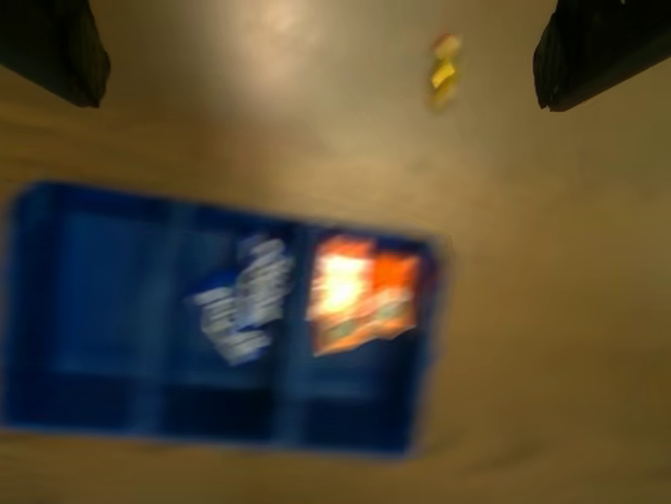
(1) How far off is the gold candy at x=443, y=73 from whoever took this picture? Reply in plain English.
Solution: From where the picture was taken, the gold candy at x=443, y=73 is about 0.385 m away.
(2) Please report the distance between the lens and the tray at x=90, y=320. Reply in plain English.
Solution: Looking through the camera, the tray at x=90, y=320 is about 0.368 m away.
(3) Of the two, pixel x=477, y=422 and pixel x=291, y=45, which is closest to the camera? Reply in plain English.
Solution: Of pixel x=477, y=422 and pixel x=291, y=45, the lower depth value goes to pixel x=291, y=45.
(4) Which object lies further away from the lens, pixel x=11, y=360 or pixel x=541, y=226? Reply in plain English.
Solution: Comparing pixel x=11, y=360 with pixel x=541, y=226, the object at greater depth is pixel x=541, y=226.
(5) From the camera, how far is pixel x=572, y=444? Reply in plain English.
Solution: From where the picture was taken, pixel x=572, y=444 is about 0.458 m away.
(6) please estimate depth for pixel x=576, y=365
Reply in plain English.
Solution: The camera sees pixel x=576, y=365 at a depth of 0.446 m.
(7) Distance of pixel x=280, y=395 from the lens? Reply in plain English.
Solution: The photo places pixel x=280, y=395 at a depth of 0.329 m.
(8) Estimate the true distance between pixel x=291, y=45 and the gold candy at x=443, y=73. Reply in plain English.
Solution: The Euclidean distance from pixel x=291, y=45 to the gold candy at x=443, y=73 measures 0.129 m.
